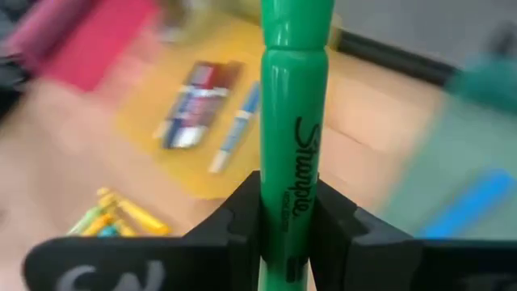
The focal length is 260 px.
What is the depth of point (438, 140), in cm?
26.3
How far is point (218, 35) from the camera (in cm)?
40.5
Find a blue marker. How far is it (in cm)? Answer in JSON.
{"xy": [245, 113], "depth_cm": 34.0}
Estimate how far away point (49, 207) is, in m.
0.399
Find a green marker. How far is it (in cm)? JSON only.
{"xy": [295, 18], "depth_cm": 5.4}
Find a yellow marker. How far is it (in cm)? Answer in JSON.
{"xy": [102, 221], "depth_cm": 34.6}
